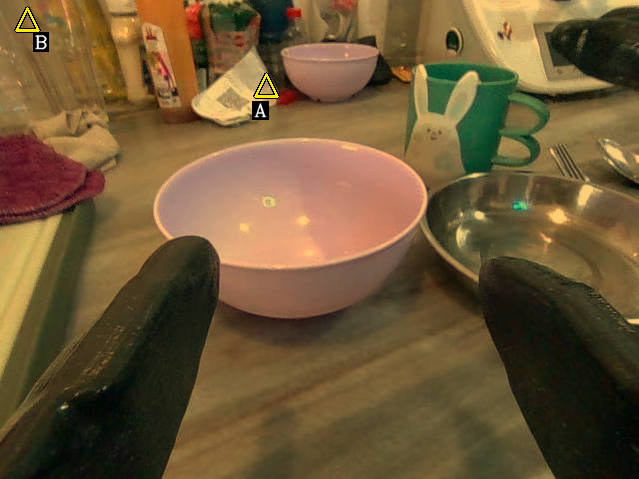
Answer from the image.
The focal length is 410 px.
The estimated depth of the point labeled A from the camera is 56.0 centimetres.
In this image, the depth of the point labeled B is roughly 45.0 centimetres.
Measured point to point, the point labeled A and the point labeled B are 27.5 centimetres apart.
